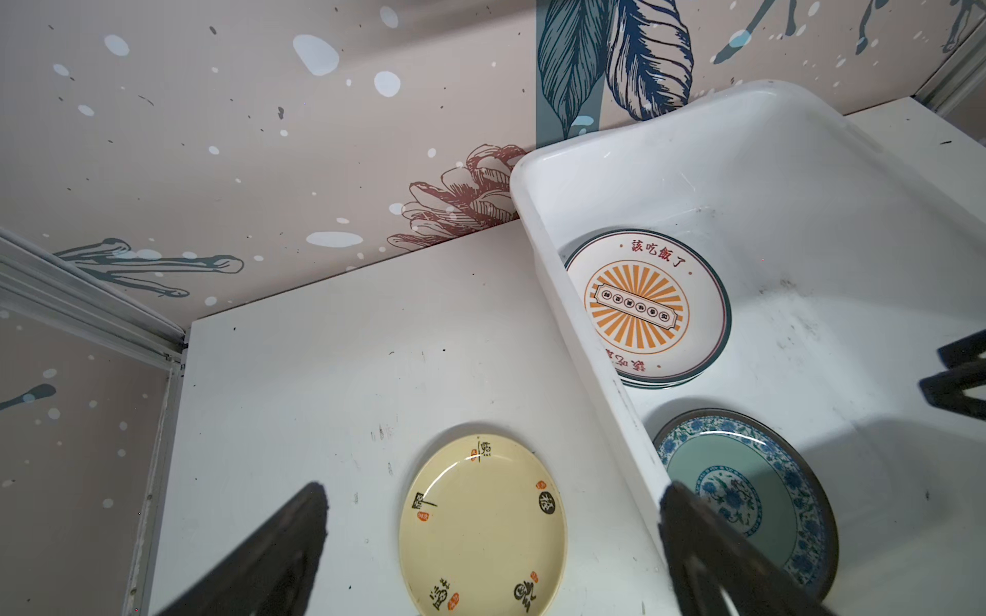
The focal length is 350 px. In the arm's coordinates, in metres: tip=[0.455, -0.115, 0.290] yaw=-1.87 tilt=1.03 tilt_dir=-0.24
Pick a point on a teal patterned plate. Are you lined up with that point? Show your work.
Teal patterned plate: at (720, 452)
Where the gripper would land if lowered vertically: (516, 524)
Gap right in the picture ≈ 0.198 m
Gap up in the picture ≈ 0.053 m
Picture right, in the arm's axes = (cos(yaw), sin(yaw)) = (cos(-1.87), sin(-1.87)) = (-0.295, -0.956)
Picture up, in the arm's axes = (-sin(yaw), cos(yaw)) = (0.956, -0.295)
Move = gap right · picture right + gap up · picture up = 0.198 · (-0.295, -0.956) + 0.053 · (0.956, -0.295) = (-0.008, -0.205) m
Target = tip + move = (0.455, -0.115) + (-0.008, -0.205) = (0.447, -0.320) m
Length of the move = √((-0.008)² + (-0.205)²) = 0.205 m
Lined up (within 0.02 m)? 0.205 ≥ 0.02, so no
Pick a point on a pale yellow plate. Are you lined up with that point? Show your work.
Pale yellow plate: at (484, 531)
Where the gripper would land if lowered vertically: (516, 524)
Gap right in the picture ≈ -0.030 m
Gap up in the picture ≈ -0.005 m
Picture right, in the arm's axes = (cos(yaw), sin(yaw)) = (cos(-1.87), sin(-1.87)) = (-0.295, -0.956)
Picture up, in the arm's axes = (-sin(yaw), cos(yaw)) = (0.956, -0.295)
Move = gap right · picture right + gap up · picture up = -0.030 · (-0.295, -0.956) + (-0.005) · (0.956, -0.295) = (0.004, 0.030) m
Target = tip + move = (0.455, -0.115) + (0.004, 0.030) = (0.459, -0.085) m
Length of the move = √(0.004² + 0.030²) = 0.030 m
Lined up (within 0.02 m)? 0.030 ≥ 0.02, so no
